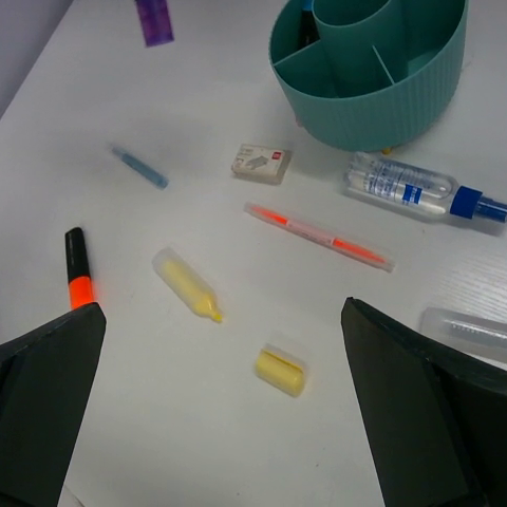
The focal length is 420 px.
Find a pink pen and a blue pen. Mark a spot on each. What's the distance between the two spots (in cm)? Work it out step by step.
Pink pen: at (345, 247), depth ≈ 35.8 cm
Blue pen: at (144, 169), depth ≈ 49.1 cm
Gap across the image ≈ 22.4 cm
Depth gap = 49.1 − 35.8 = 13.3 cm
Distance = √(gap across the image² + depth gap²) = √(22.4² + 13.3²) = 26.1 cm
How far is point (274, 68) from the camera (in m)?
0.33
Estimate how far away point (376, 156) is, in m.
0.35
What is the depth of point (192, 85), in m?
0.51
